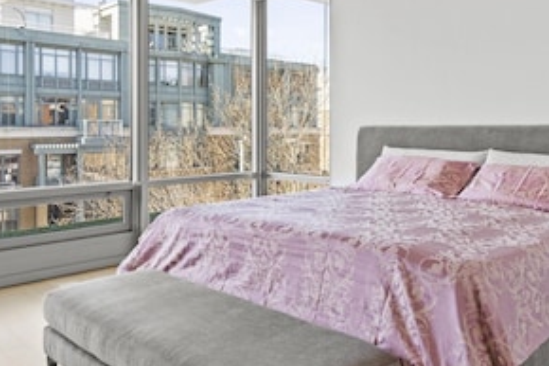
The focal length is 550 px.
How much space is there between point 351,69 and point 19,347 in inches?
130

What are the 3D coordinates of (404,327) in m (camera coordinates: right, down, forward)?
(0.42, 0.46, 1.82)

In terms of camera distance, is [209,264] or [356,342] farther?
[209,264]

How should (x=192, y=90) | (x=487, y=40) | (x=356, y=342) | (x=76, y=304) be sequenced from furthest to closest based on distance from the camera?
(x=192, y=90) > (x=487, y=40) > (x=76, y=304) > (x=356, y=342)

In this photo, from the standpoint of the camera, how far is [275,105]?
5.58 m

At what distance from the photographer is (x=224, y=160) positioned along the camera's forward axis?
17.9 ft

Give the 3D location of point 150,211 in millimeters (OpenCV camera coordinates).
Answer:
(-1089, 238, 4902)

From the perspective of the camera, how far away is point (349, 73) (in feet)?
15.8

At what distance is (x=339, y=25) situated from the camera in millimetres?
4832

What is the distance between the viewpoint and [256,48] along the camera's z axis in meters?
5.53

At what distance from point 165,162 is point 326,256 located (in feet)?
10.5

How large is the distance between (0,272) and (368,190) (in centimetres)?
273

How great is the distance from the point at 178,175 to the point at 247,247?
2845 millimetres

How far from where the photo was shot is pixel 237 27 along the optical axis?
5.45 m

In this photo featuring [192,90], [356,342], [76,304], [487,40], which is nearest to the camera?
[356,342]

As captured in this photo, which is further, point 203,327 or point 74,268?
point 74,268

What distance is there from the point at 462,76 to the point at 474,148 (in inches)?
22.4

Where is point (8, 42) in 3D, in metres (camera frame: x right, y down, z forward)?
(-2.00, -1.06, 4.11)

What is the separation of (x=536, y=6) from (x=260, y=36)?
2726mm

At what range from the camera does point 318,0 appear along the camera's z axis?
5.11 metres

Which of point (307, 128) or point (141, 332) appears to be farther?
point (307, 128)

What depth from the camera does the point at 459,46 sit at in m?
4.03

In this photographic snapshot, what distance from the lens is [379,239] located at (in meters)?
2.10
